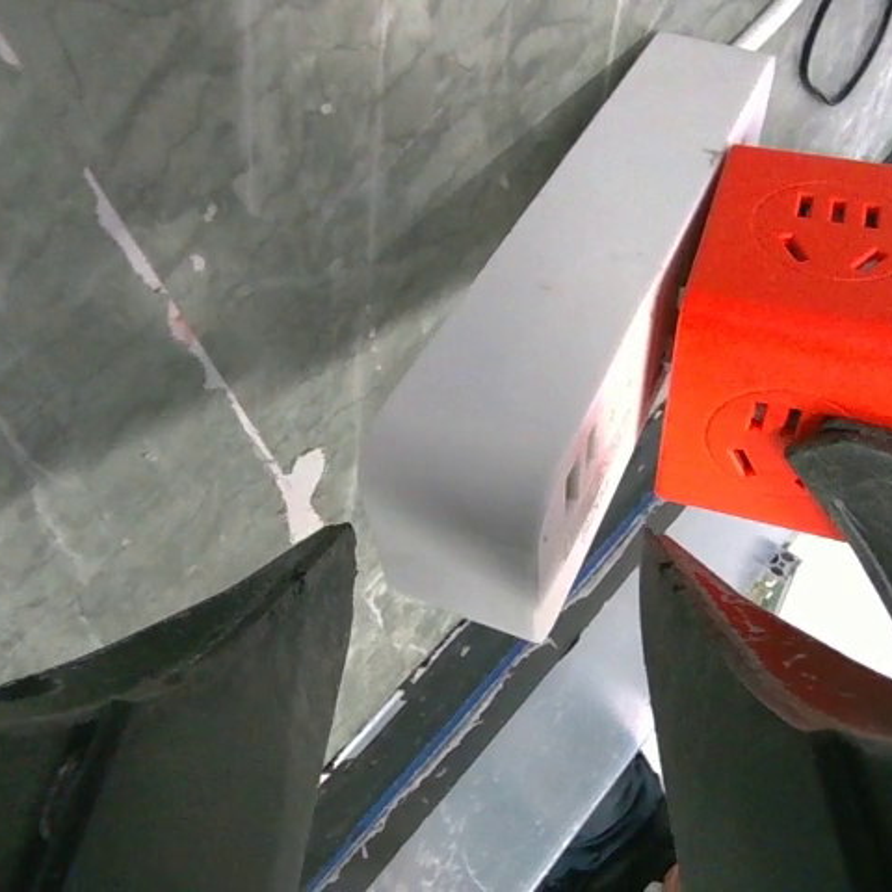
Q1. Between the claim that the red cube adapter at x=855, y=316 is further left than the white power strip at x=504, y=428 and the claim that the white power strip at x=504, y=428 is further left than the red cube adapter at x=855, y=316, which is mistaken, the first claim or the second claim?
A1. the first claim

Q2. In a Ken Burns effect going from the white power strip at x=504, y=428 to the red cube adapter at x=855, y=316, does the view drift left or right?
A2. right

